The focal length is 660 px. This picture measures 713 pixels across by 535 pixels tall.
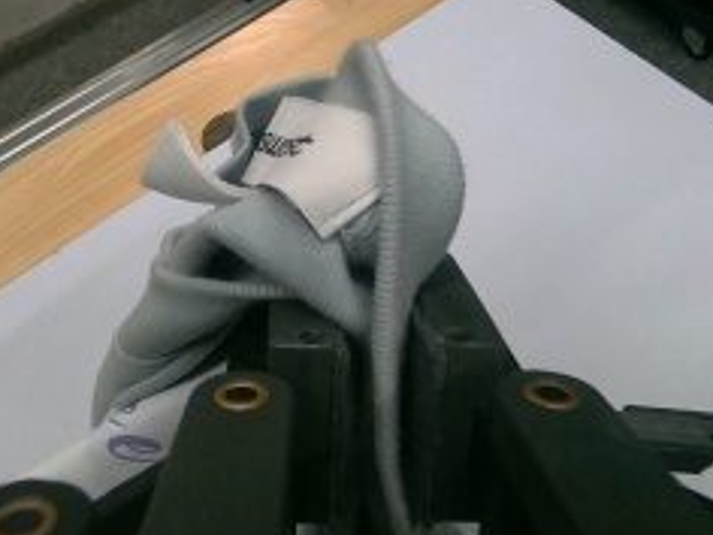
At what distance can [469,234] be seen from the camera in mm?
418

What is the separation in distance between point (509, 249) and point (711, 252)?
0.399ft

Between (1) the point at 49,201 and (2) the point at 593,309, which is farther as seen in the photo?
(1) the point at 49,201

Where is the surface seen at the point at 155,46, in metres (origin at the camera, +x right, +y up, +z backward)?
(-0.431, 0.473, -1.350)

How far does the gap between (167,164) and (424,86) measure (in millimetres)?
389

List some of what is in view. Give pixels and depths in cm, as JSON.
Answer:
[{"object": "grey garment", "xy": [312, 240], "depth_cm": 9.0}, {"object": "table", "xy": [672, 194], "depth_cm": 44.1}]

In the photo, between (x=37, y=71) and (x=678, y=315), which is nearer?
(x=678, y=315)

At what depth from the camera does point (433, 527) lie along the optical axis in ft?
0.294

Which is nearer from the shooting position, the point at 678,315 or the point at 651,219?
the point at 678,315

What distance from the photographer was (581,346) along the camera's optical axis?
0.386 m

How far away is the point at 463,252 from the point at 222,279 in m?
0.325

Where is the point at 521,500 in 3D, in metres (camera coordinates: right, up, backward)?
(0.016, -0.023, -0.067)

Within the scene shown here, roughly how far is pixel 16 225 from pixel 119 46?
1.059m

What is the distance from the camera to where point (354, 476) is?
9.2 centimetres

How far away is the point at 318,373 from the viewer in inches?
3.24

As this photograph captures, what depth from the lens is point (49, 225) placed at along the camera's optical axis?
42.7cm

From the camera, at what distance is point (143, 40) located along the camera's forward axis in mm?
1355

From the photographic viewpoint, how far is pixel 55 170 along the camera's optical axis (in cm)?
45.1
